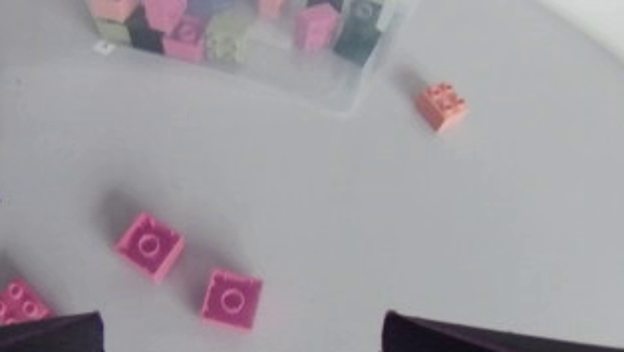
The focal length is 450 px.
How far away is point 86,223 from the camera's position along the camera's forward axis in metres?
0.278

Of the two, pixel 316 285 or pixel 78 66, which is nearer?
pixel 316 285

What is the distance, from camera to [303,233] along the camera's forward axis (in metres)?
0.303

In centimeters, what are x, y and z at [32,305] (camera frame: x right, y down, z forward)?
(-16.5, 7.6, 22.5)

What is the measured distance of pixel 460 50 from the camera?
0.428m

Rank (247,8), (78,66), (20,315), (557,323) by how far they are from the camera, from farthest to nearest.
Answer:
(78,66), (557,323), (247,8), (20,315)

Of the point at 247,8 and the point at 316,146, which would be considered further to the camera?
the point at 316,146

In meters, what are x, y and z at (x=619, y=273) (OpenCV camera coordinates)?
(0.285, 0.081, 0.338)

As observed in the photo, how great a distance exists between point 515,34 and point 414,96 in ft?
0.637

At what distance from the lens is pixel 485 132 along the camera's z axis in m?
0.379

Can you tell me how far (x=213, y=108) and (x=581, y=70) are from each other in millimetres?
428

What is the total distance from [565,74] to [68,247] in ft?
1.699

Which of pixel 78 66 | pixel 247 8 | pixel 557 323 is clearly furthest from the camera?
pixel 78 66

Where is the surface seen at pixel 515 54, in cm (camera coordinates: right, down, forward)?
(22.4, -13.3, 44.7)

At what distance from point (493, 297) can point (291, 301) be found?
0.493 ft

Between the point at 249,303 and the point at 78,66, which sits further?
the point at 78,66

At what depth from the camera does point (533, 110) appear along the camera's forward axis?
409 millimetres

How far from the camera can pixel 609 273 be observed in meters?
0.336

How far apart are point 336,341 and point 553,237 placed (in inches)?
8.18

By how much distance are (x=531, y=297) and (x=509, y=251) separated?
40 mm

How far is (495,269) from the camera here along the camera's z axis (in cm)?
31.6

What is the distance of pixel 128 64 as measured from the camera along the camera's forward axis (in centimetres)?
34.9

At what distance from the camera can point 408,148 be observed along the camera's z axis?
35.4 cm
